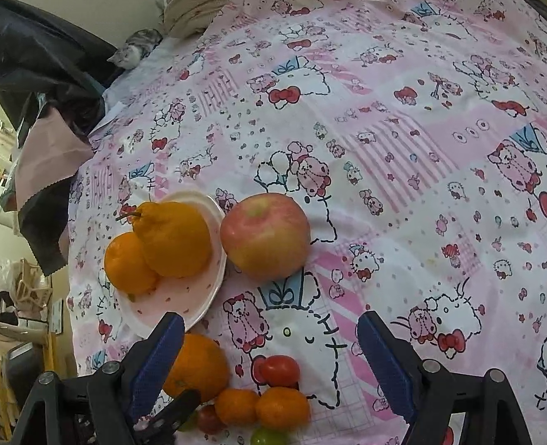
How far does the pink cartoon-print sheet @ 404,145 lie from the point of view of this shot? -> 22.9 cm.
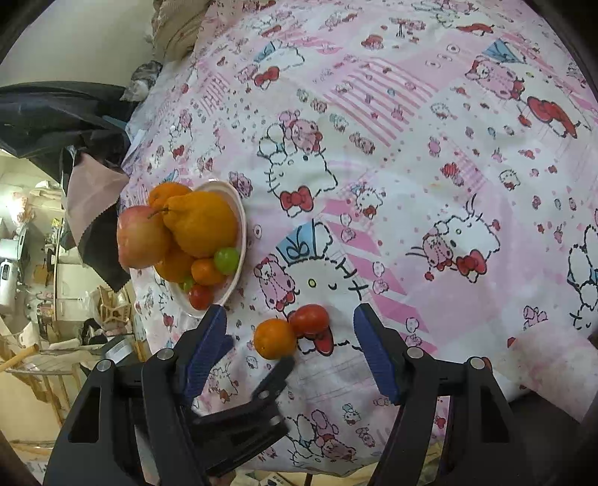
How far does the pink cartoon-print cloth @ 411,149 lie from the point of view of this shot? -> 16.6 cm.
